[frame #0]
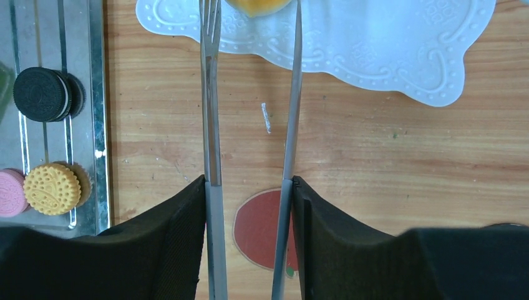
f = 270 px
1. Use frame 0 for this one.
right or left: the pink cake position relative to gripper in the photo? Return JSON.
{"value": "left"}
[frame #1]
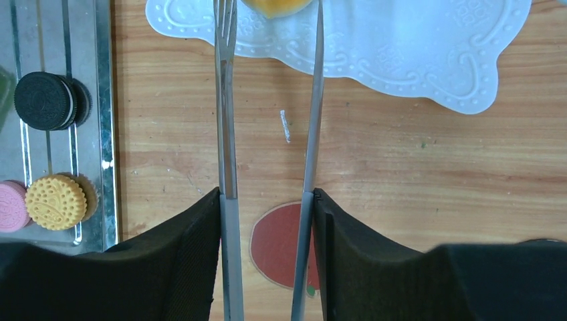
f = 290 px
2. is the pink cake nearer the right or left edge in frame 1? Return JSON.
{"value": "left"}
